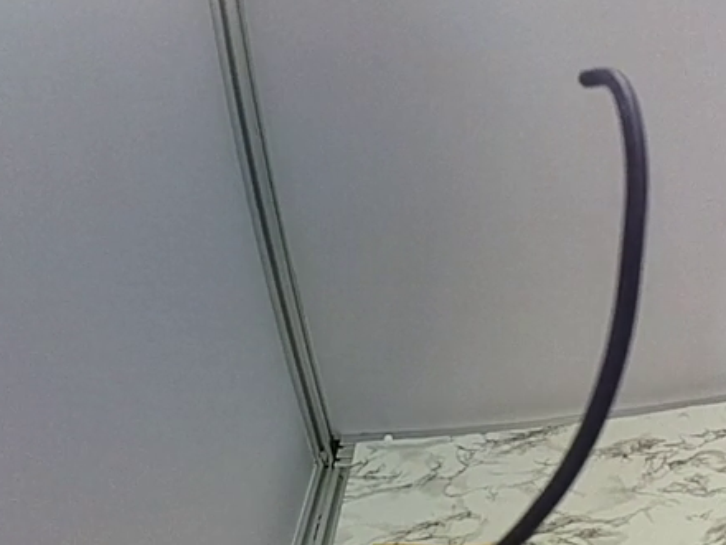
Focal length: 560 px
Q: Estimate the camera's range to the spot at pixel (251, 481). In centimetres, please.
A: 59.0 centimetres from the camera.
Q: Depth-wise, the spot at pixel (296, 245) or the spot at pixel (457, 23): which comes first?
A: That would be the spot at pixel (457, 23).
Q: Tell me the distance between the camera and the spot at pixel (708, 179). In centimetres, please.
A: Around 60.8 centimetres.
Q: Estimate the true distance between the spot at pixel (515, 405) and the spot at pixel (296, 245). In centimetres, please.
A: About 38.3 centimetres.
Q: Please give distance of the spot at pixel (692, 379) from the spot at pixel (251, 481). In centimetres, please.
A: Estimated: 62.7 centimetres.
